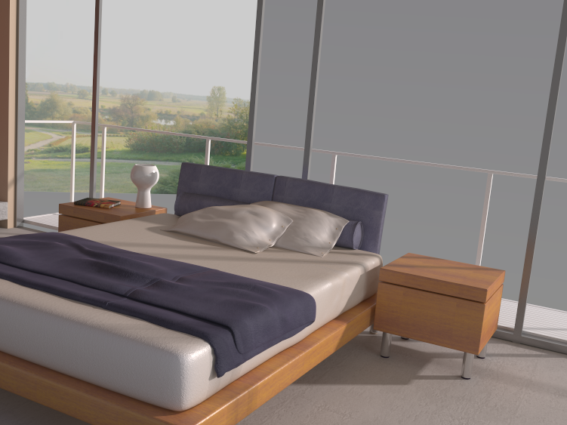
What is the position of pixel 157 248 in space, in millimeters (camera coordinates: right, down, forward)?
(-755, 217, 3989)

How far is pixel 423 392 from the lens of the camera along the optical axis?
3.65 metres

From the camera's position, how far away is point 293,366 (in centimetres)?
316

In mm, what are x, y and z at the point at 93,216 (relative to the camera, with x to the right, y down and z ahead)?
(-1438, 29, 5028)

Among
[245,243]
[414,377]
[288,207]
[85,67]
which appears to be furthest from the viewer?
[85,67]

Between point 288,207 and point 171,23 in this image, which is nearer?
point 288,207

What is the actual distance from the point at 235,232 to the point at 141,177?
4.27 ft

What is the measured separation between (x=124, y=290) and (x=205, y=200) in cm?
192

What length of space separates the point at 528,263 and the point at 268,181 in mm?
1864

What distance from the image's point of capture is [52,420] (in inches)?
118

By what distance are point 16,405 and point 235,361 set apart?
117 cm

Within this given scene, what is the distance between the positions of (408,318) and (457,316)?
29 cm

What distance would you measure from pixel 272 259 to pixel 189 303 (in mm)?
1113

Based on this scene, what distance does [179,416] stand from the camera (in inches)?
98.7

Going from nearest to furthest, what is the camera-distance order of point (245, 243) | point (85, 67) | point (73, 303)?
point (73, 303), point (245, 243), point (85, 67)

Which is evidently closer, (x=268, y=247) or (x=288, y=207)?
(x=268, y=247)

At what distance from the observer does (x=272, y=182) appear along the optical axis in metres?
4.85

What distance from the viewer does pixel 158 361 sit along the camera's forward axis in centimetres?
250

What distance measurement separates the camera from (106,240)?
4088 millimetres

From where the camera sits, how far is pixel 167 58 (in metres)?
23.7

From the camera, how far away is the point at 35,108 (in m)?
22.3

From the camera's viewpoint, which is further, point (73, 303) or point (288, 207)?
point (288, 207)

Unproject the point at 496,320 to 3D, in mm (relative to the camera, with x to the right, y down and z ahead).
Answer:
(1325, 672, 4194)
